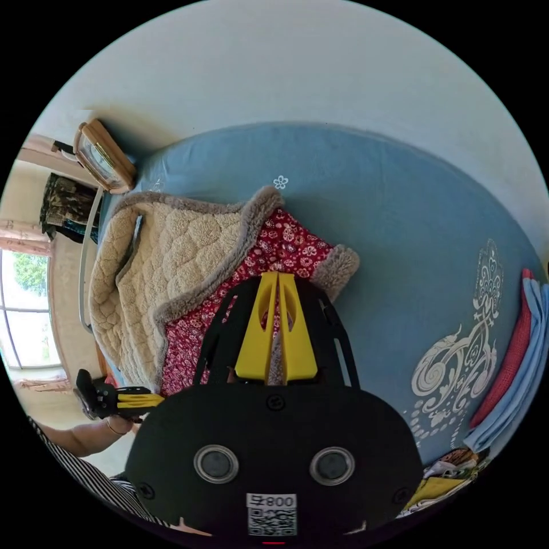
1. What's the range from the camera to pixel <394, 238> in metres? Tell me briefly.
From the viewpoint of this photo, pixel <394, 238> is 0.153 m away.
2. i need the depth for pixel <358, 323>
I need it in metres. Tell me briefly.
In this image, the depth of pixel <358, 323> is roughly 0.167 m.
3. What's the distance between pixel <409, 195> and pixel <358, 323> in metres? Tell me briefly.
Going straight from pixel <409, 195> to pixel <358, 323> covers 0.172 m.
4. does the camera sit more than 0.044 m from pixel <294, 369>
Reply YES or NO.
YES
5. Depth reading at pixel <359, 223> in metres? Tell me briefly.
In this image, the depth of pixel <359, 223> is roughly 0.165 m.
